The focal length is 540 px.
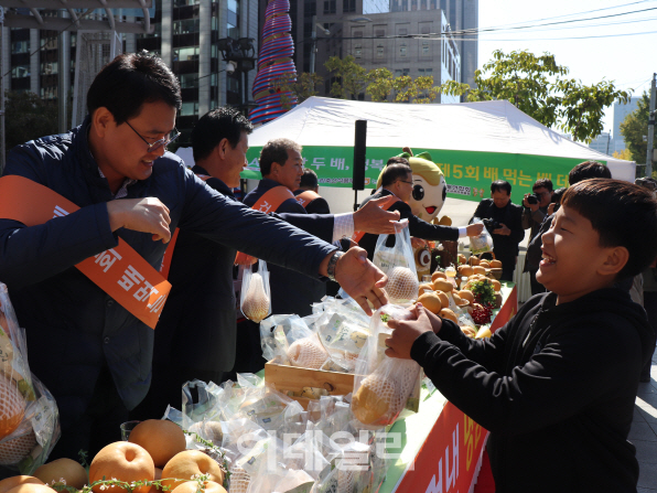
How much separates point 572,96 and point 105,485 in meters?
16.3

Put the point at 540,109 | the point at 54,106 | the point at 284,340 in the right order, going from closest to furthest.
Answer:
the point at 284,340 → the point at 540,109 → the point at 54,106

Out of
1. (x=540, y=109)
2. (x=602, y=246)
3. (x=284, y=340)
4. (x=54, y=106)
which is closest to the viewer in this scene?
(x=602, y=246)

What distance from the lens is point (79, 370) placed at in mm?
1596

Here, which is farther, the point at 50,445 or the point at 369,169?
the point at 369,169

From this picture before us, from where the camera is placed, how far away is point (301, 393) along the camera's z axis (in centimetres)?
195

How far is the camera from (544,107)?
15.7 meters

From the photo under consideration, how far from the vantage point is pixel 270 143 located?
12.9ft

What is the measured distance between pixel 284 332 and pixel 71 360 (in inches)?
33.7

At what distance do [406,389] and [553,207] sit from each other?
456 centimetres

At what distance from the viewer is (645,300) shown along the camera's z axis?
5.97 metres

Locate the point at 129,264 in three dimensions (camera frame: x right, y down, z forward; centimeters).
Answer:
(-61, 5, 164)

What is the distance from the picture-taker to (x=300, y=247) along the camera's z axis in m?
1.95

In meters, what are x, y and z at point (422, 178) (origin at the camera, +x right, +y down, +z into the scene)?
(1.04, -0.75, 5.94)

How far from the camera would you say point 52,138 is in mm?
1695

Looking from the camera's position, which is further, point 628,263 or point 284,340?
point 284,340

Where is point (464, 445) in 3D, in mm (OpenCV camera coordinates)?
(692, 1009, 2748)

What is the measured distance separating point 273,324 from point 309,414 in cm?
61

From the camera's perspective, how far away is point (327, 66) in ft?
105

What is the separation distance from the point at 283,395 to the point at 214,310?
2.19ft

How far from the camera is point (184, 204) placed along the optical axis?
201 centimetres

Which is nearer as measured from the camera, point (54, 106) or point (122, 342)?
point (122, 342)

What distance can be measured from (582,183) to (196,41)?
44014mm
